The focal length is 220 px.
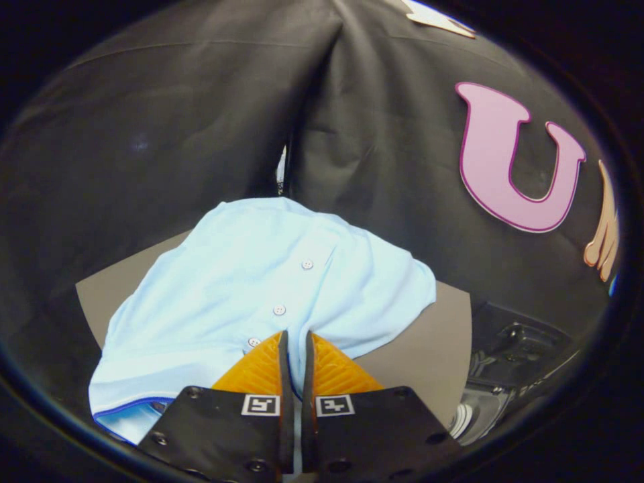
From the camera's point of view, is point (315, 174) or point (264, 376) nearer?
point (264, 376)

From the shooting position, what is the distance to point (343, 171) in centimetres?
44.1

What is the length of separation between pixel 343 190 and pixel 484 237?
329mm

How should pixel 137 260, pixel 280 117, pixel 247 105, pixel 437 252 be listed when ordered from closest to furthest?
pixel 137 260 < pixel 247 105 < pixel 280 117 < pixel 437 252

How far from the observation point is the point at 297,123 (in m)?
0.414

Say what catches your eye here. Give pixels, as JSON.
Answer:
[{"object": "light blue buttoned shirt", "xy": [271, 282]}, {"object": "grey-brown tabletop", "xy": [424, 349]}]

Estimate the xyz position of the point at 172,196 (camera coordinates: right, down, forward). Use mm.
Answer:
(-243, -88, 296)

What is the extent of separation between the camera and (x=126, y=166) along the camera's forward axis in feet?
0.681

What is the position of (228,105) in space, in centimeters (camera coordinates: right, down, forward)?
(-15.0, -26.6, 27.8)

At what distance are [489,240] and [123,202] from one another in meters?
0.675

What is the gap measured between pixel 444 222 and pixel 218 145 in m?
0.465

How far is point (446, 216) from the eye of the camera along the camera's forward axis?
1.327 feet

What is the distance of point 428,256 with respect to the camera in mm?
464

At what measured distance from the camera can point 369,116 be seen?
381 mm

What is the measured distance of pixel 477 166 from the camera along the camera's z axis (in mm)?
317

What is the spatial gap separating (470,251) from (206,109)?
59.4cm

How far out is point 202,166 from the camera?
1.022 feet

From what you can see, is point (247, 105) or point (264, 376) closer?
point (264, 376)
